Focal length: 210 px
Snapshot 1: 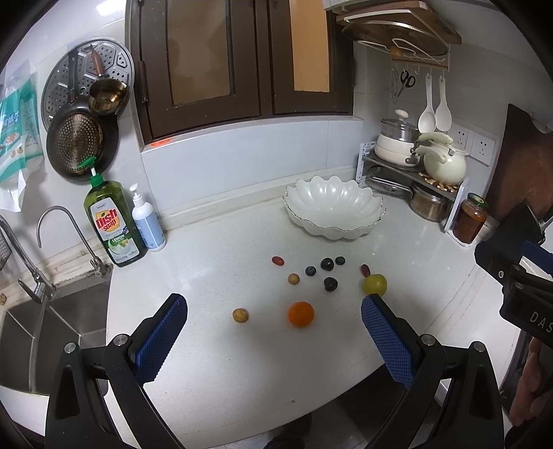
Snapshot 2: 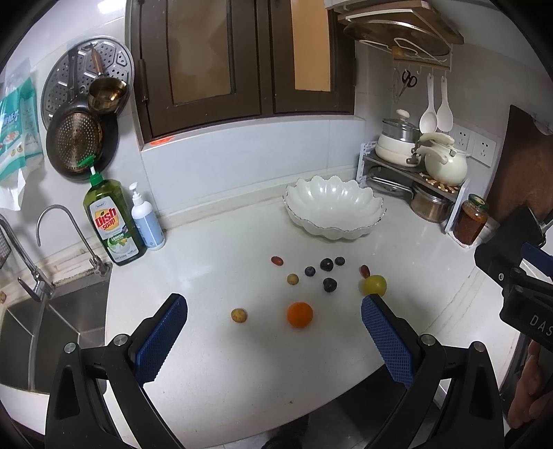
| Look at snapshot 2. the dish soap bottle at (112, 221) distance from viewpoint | 394 mm |
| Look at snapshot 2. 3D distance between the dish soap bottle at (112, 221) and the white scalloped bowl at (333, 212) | 592 mm |
